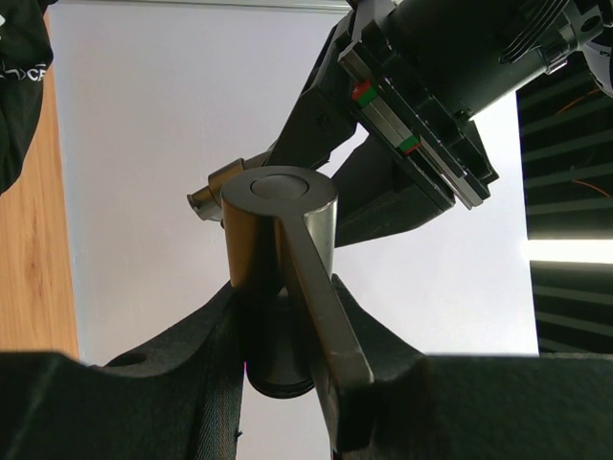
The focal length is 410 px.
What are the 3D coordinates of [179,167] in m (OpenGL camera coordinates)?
(-0.226, 0.112, -0.732)

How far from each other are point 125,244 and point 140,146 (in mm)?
173

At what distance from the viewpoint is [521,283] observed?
0.907 meters

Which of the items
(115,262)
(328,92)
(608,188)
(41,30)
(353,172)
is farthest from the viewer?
(608,188)

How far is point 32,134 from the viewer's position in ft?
1.463

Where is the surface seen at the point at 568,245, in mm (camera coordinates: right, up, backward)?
(1310, -79, -2054)

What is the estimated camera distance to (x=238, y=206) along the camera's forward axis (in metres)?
0.097

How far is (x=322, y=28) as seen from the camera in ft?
2.650

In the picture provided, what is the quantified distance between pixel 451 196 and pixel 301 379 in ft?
0.302

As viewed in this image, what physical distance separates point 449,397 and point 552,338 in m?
2.608

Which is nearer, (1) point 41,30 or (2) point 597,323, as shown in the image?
(1) point 41,30

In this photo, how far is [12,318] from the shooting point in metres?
0.454

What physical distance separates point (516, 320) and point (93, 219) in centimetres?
87.5

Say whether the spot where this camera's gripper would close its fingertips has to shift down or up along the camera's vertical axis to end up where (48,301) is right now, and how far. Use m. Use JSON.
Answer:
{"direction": "down", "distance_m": 0.080}

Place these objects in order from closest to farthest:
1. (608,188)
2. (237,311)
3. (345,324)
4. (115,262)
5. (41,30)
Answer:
(345,324) < (237,311) < (41,30) < (115,262) < (608,188)

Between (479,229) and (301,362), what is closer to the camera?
(301,362)

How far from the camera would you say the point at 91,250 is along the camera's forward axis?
69.1cm

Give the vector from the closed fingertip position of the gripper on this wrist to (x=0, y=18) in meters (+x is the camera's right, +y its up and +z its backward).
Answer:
(-0.289, 0.223, -0.243)

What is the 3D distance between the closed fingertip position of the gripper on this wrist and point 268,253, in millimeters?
51

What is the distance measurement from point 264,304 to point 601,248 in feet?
7.446

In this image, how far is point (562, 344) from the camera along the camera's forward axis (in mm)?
2159

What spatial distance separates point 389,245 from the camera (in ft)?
2.719

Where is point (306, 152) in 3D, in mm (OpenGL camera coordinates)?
(0, 29, -155)

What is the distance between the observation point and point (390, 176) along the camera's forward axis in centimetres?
16.6

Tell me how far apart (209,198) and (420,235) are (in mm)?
668

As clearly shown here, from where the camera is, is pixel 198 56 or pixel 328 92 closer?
pixel 328 92

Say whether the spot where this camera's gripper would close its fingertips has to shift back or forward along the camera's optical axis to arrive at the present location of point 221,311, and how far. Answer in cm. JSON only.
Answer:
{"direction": "back", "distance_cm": 4.7}
